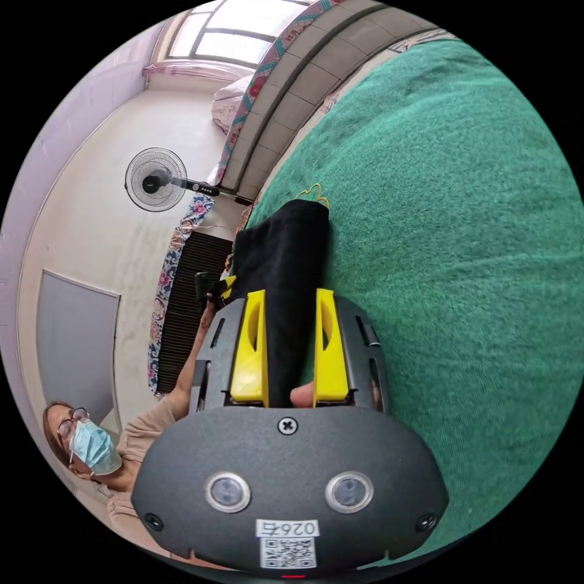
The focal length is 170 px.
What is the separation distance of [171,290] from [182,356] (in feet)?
2.068

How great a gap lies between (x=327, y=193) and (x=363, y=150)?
9.1 cm

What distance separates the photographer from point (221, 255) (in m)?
1.603

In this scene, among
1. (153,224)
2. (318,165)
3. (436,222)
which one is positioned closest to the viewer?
(436,222)

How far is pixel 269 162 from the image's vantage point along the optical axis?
4.205 ft

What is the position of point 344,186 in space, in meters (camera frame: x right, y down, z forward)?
(0.071, -0.157, 0.208)

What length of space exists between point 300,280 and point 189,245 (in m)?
1.701

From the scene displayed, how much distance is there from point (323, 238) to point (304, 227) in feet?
0.099

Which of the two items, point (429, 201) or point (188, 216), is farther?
point (188, 216)

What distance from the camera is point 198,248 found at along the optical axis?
1.501 m

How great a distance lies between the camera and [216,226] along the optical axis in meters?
1.611

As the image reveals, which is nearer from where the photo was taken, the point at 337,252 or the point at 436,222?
the point at 436,222

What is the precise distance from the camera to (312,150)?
337mm

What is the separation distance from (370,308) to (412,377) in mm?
69

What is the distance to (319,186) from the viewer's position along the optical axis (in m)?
0.281

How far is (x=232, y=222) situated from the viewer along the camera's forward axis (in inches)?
66.32

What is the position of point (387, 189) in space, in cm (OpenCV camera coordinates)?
(9.6, -11.2, 14.2)

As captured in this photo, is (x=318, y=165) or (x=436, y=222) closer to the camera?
(x=436, y=222)

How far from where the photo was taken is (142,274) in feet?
4.338

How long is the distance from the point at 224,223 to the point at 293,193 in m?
1.522

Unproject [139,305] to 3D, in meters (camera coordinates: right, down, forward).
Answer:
(-1.532, 0.071, 1.298)

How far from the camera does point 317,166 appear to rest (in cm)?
31.4

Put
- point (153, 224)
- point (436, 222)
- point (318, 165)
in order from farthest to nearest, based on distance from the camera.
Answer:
point (153, 224), point (318, 165), point (436, 222)
